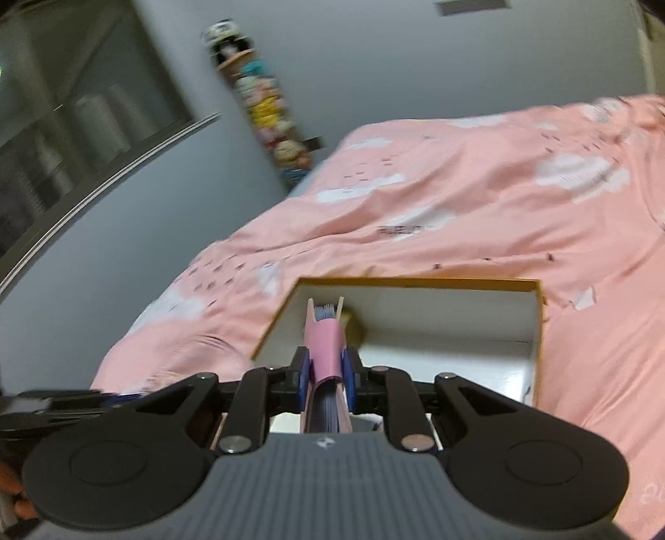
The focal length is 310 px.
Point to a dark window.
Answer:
(62,137)

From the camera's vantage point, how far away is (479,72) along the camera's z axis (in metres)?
1.328

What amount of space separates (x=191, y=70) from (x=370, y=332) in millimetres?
1983

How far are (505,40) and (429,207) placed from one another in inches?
60.49

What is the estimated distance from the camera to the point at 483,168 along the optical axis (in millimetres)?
519

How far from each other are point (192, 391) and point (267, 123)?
213.9 cm

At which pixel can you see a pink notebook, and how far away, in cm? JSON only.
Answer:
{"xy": [326, 349], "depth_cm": 14.0}

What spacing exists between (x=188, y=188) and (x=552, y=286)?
1.719 metres

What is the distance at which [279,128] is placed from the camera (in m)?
1.919

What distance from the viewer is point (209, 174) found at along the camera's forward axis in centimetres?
169.6

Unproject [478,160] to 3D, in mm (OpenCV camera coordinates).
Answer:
(298, -237, 533)

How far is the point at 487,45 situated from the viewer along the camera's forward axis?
1.193m

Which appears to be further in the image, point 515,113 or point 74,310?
point 74,310

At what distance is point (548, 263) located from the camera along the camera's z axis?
0.360 meters

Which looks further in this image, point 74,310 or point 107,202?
point 107,202

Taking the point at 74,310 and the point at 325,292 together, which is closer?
the point at 325,292

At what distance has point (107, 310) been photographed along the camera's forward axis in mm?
1187

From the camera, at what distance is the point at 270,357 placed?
14.73 inches

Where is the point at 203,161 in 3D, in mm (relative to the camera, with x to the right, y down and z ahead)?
(-737, -705, 1651)
